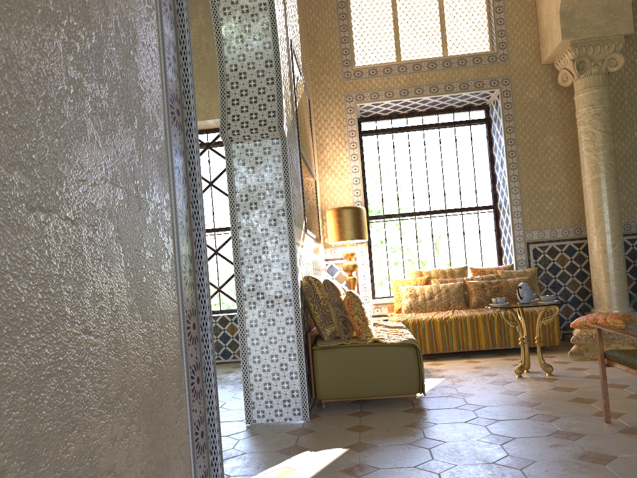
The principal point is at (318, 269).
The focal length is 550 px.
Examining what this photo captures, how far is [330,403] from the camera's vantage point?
6775 mm

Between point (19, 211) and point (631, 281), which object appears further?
point (631, 281)

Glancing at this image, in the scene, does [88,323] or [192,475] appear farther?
[192,475]

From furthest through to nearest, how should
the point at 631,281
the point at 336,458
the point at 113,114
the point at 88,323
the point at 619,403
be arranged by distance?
the point at 631,281
the point at 619,403
the point at 336,458
the point at 113,114
the point at 88,323

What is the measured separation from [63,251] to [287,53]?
632 cm

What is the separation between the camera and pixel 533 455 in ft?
14.3

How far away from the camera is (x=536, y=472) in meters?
3.99

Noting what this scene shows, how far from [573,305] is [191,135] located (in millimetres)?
9803

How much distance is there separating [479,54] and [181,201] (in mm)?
10009

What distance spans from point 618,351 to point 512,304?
8.51ft

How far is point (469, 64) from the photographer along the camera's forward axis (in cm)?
1081

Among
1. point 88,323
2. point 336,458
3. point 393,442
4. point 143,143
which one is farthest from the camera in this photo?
point 393,442

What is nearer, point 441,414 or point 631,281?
point 441,414

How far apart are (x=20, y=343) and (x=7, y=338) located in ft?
0.15

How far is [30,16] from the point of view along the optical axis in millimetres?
1360

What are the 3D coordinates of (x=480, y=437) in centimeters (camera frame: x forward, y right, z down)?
(493, 145, 150)

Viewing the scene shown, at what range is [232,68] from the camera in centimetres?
608

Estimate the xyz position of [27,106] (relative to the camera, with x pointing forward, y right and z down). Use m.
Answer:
(1.32, -0.70, -0.39)

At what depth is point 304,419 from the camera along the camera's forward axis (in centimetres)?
596

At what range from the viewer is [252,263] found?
238 inches

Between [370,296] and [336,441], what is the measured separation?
5.92 metres

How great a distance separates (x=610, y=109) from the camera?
32.0 feet

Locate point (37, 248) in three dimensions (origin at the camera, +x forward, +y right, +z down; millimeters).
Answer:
(1313, -670, -52)
